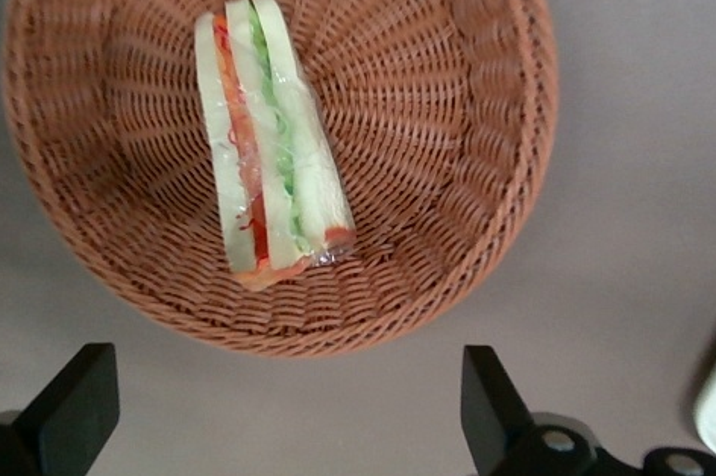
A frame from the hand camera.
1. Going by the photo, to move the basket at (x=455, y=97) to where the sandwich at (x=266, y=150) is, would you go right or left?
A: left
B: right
A
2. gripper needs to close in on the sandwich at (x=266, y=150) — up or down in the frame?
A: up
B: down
A
